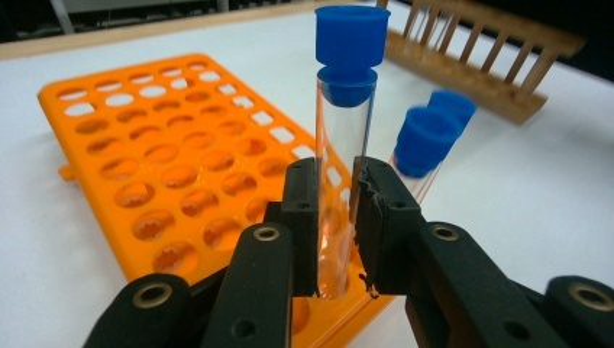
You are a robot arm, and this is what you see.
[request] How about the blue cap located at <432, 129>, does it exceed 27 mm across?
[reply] Nope.
